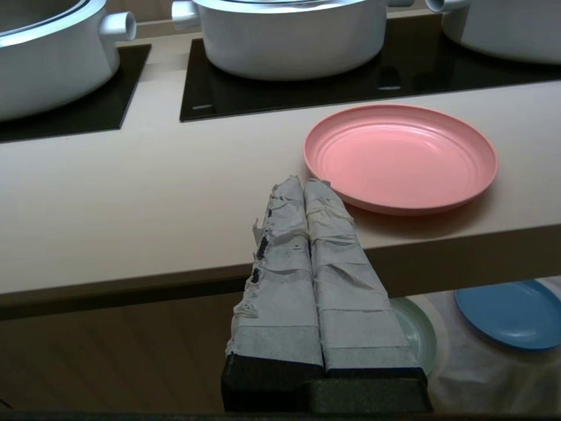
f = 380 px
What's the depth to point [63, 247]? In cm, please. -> 35.6
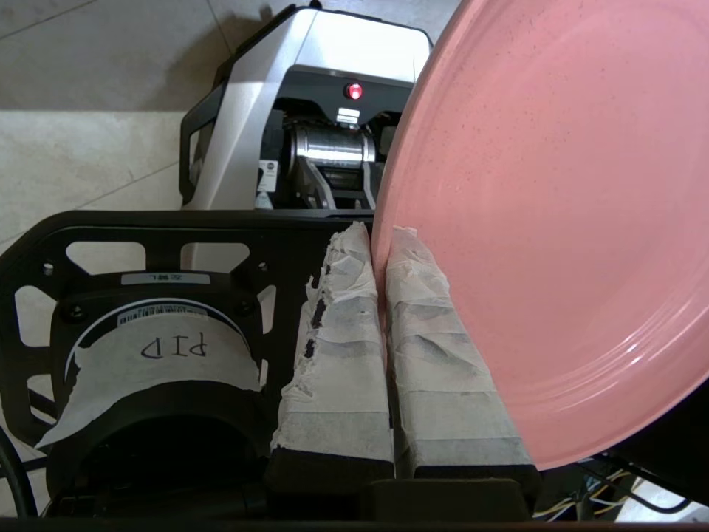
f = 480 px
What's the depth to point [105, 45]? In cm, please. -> 90.0
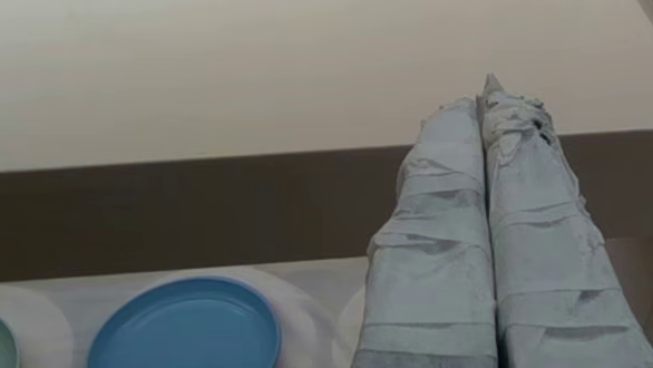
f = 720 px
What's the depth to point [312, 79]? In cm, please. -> 42.2
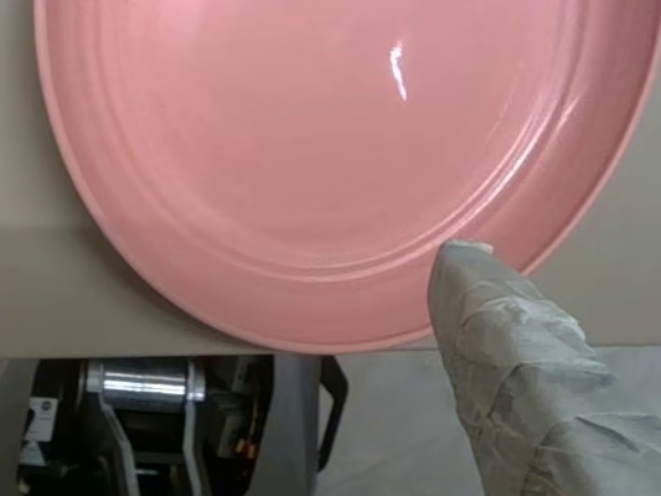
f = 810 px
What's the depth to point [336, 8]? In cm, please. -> 26.0
